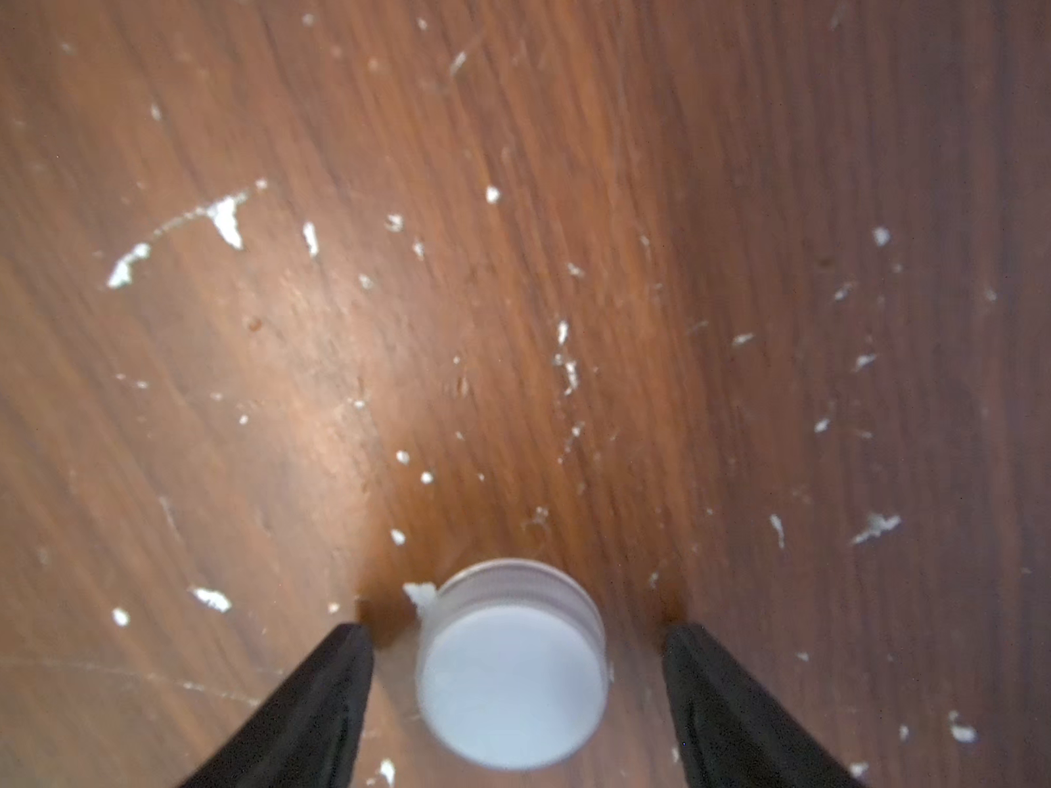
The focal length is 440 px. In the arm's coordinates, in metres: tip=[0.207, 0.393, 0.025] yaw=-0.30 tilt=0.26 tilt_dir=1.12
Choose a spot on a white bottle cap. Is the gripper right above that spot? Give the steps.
White bottle cap: pixel (510, 663)
Where the gripper would land: (502, 648)
Error right in the image ≈ 0.001 m
Error up in the image ≈ 0.003 m
Image right, in the arm's axes = (cos(yaw), sin(yaw)) = (cos(-0.30), sin(-0.30)) = (0.955, -0.296)
Image up, in the arm's axes = (-sin(yaw), cos(yaw)) = (0.296, 0.955)
Move = error right × image right + error up × image up = 0.001 × (0.955, -0.296) + 0.003 × (0.296, 0.955) = (0.002, 0.003) m
New position = tip + move = (0.207, 0.393) + (0.002, 0.003) = (0.209, 0.396) m
Distance to move = √(0.002² + 0.003²) = 0.004 m
Lined up (within 0.02 m)? 0.004 < 0.02, so yes
